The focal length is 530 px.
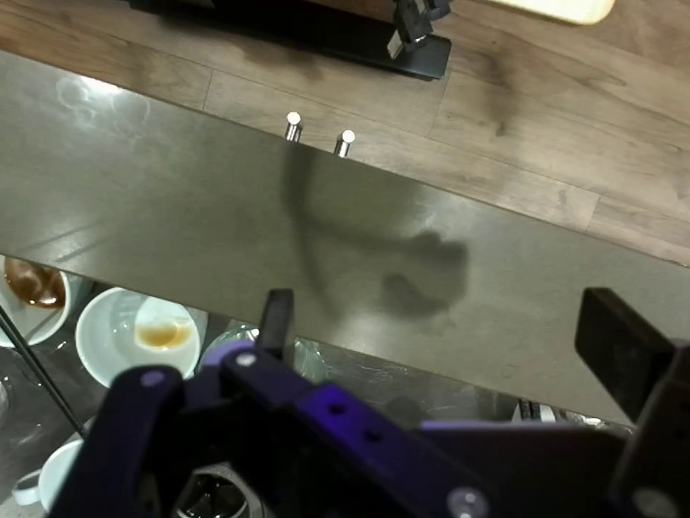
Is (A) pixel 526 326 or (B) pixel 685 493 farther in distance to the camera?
(A) pixel 526 326

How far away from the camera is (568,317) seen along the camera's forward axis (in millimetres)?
274

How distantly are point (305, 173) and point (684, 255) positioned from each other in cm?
122.3

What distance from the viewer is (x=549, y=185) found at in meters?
1.15

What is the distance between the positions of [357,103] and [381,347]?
3.019 ft

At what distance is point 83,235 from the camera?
0.25 metres

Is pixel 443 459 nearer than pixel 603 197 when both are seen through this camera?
Yes

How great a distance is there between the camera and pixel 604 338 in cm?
14.6

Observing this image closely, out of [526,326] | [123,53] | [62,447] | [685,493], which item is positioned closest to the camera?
[685,493]

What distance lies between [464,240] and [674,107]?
112.1cm

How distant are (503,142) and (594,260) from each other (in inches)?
36.23

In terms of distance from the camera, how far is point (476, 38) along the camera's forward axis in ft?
3.57

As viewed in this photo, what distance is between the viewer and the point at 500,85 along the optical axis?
1.11 m

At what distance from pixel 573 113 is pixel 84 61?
1.02 m

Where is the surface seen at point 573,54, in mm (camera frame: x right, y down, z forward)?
(473, -424, 1099)

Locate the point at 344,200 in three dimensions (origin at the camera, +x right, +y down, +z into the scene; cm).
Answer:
(0.0, -2.8, 25.5)

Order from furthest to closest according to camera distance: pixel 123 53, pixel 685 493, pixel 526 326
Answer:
pixel 123 53, pixel 526 326, pixel 685 493

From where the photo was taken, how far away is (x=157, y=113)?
241 mm

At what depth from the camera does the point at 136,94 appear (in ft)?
0.78

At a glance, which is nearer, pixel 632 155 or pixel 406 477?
pixel 406 477

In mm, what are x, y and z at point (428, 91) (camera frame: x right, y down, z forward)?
(174, -352, 1108)

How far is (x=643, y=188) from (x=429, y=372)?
3.591 feet

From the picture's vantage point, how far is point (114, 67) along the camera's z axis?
42.49 inches
